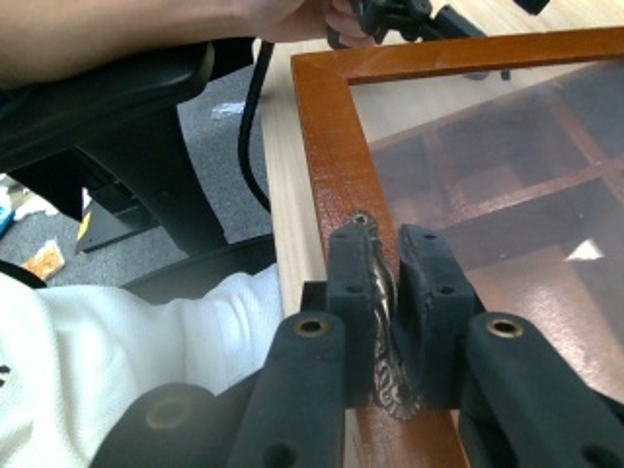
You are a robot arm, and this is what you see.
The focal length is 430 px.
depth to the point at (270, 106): 389 mm
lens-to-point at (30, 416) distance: 262 mm
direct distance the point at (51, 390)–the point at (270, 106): 272 mm
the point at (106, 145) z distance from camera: 399 mm
